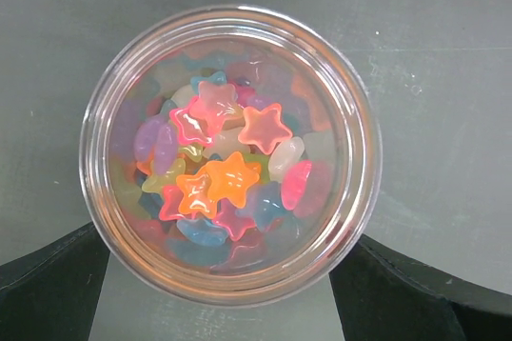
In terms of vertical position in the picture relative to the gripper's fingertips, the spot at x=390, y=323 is further down.
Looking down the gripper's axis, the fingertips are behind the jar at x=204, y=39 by 20 millimetres.
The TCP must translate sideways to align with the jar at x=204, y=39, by 4 millimetres left.
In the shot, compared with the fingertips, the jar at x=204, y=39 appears higher.
